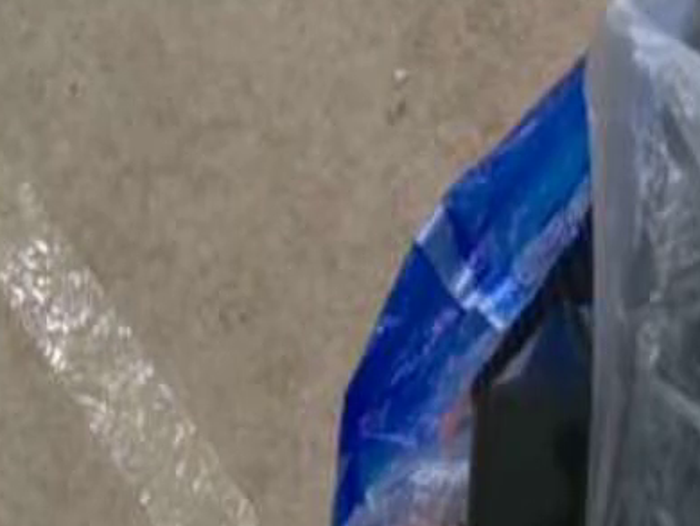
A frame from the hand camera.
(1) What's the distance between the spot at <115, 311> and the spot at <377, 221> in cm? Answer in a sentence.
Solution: As the crow flies, the spot at <115, 311> to the spot at <377, 221> is 15.6 cm.
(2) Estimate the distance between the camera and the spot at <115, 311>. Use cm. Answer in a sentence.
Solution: The image puts the spot at <115, 311> at a depth of 53.2 cm.
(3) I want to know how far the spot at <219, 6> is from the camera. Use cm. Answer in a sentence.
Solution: The camera sees the spot at <219, 6> at a depth of 63.7 cm.
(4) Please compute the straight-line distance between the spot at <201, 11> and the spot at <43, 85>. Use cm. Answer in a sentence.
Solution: The straight-line distance between the spot at <201, 11> and the spot at <43, 85> is 10.5 cm.
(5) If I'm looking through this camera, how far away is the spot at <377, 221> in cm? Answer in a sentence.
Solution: The spot at <377, 221> appears at a camera distance of 55.8 cm.
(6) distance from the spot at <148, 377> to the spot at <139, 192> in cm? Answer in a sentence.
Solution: Taking depth into account, the spot at <148, 377> and the spot at <139, 192> are 9.7 cm apart.
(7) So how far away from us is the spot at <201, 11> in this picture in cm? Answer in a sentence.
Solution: The spot at <201, 11> has a depth from the camera of 63.5 cm.
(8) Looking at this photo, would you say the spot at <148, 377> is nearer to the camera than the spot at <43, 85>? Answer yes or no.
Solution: yes
